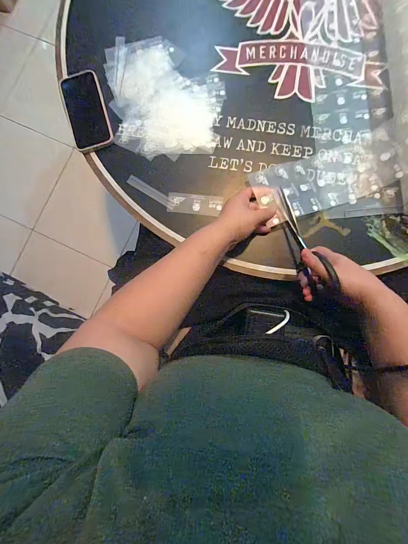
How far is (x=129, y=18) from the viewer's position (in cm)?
49.0

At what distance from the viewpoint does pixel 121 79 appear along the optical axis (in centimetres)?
48.3

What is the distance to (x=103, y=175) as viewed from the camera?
0.472 metres

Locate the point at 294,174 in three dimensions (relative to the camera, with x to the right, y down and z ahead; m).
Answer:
(0.163, -0.175, 0.443)

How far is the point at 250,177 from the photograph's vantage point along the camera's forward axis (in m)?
0.439

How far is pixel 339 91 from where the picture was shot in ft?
1.515

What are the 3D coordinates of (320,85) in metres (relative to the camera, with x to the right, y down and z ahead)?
(0.219, -0.350, 0.463)

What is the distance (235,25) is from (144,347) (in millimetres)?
618

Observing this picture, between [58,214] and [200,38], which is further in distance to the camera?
[58,214]

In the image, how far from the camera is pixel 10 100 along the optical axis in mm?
1141

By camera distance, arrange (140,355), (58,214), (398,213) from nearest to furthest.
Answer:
(140,355)
(398,213)
(58,214)

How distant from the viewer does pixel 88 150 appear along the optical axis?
0.469 m

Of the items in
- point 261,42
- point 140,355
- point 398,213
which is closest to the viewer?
point 140,355

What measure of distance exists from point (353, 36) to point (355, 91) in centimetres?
11.0

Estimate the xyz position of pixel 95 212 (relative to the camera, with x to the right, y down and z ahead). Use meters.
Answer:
(-0.513, -0.280, 1.162)

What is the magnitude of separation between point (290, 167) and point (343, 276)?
21.6 cm

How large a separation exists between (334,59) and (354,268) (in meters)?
0.411

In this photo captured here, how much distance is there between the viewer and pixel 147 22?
49.2 centimetres

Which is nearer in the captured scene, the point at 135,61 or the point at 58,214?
the point at 135,61

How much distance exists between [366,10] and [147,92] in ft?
1.457

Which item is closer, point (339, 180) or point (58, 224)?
point (339, 180)

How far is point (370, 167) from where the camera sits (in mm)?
439

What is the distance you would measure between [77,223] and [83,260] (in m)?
0.171
